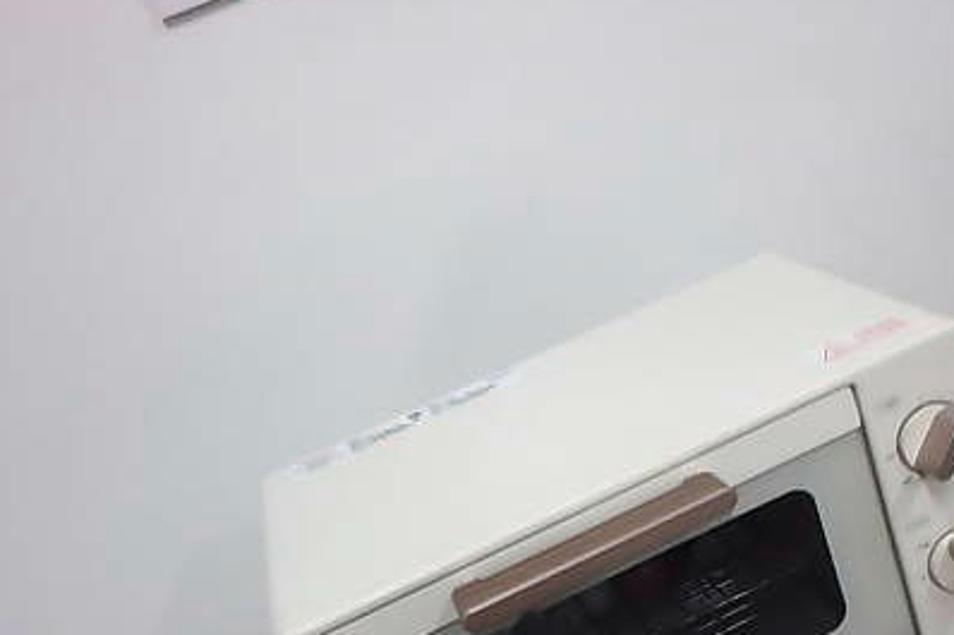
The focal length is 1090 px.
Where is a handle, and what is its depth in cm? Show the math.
Pixel: (571, 564)
Edge pixels: (462, 615), (732, 487)
Size in pixels = sqrt((732 - 462)**2 + (615 - 487)**2) = 299 px
Actual size ~ 13.2 cm
Depth = focal length * actual size / size in pixels = 1090 * 13.2 / 299 = 48.1 cm
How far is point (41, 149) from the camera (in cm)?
76.2
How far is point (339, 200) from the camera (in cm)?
82.0
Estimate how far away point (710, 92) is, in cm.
86.6
